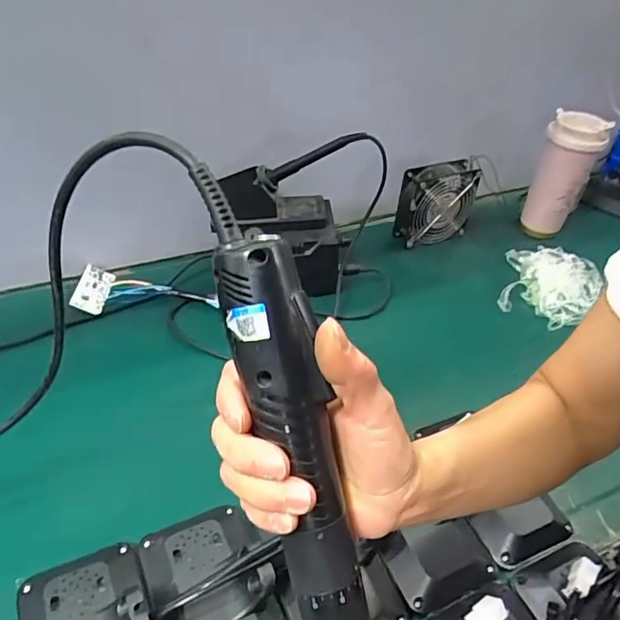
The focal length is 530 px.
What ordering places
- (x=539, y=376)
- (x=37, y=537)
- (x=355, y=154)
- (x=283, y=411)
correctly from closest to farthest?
(x=283, y=411) < (x=539, y=376) < (x=37, y=537) < (x=355, y=154)

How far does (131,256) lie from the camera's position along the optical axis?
2.542 ft

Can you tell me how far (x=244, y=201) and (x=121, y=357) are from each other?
0.810 feet

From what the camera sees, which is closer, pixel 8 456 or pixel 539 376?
pixel 539 376

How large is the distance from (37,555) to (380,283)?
20.33 inches

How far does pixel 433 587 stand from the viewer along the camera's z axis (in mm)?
433

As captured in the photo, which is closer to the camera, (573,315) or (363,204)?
(573,315)

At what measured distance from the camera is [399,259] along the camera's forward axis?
31.61 inches

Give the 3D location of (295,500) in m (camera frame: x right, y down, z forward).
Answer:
(-0.006, 0.084, 0.230)

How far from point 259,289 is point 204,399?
39.0cm

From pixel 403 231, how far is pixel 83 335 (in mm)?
507

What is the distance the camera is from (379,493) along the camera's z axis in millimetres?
257

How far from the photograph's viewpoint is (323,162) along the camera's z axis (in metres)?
0.682

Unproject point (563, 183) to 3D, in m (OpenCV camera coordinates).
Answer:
(0.391, -0.195, 0.815)

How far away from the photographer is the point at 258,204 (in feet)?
2.270

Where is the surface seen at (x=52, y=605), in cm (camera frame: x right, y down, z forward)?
(-19.8, 22.7, 39.8)

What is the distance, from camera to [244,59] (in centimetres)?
53.8

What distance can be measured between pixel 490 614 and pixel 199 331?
0.442 metres

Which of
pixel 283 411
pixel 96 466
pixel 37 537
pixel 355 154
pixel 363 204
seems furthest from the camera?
pixel 363 204

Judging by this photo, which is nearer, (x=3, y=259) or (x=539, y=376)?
(x=539, y=376)

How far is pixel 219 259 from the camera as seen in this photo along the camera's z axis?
0.243 metres

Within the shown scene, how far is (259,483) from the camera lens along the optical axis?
0.767 feet

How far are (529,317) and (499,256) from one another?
0.145m
